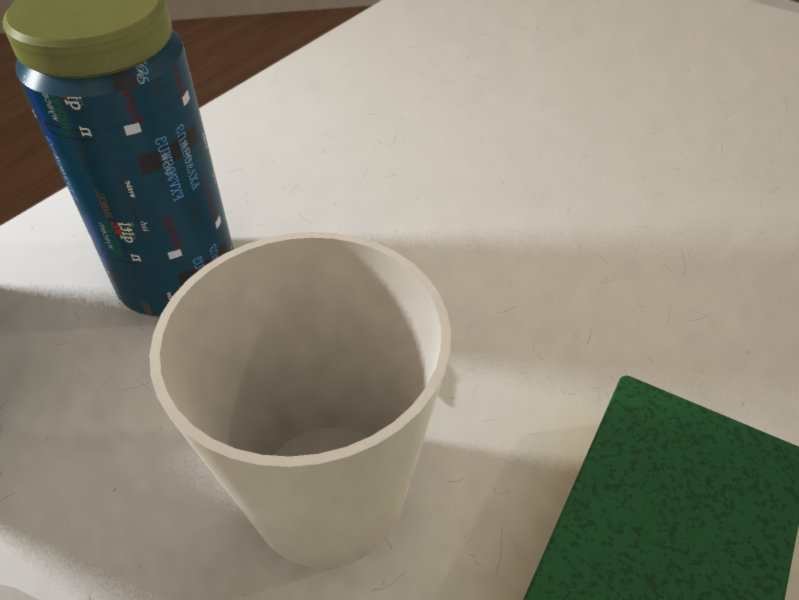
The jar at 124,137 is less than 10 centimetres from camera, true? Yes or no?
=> no
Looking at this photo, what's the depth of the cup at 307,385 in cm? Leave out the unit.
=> 28.3
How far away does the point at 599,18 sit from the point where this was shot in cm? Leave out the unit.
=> 57.7
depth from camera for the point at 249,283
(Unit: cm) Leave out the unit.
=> 24.0
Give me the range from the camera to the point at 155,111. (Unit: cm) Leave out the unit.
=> 26.8
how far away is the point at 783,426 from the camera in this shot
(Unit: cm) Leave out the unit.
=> 30.8
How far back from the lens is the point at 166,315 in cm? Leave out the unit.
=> 21.2
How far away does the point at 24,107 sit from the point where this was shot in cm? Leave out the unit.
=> 210.4
